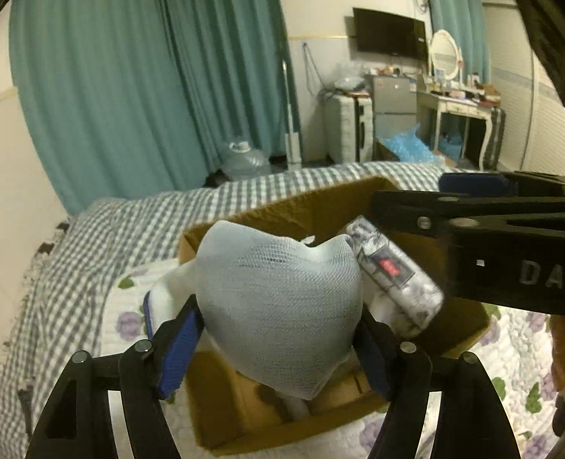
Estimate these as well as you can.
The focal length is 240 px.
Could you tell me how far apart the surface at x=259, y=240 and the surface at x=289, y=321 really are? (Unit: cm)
3 cm
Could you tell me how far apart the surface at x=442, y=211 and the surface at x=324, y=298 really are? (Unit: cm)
6 cm
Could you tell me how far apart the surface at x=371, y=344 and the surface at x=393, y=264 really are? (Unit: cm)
12 cm
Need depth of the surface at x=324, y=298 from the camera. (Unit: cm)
8 cm
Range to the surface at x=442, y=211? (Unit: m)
0.07 m
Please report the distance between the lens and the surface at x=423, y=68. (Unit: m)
1.52 m
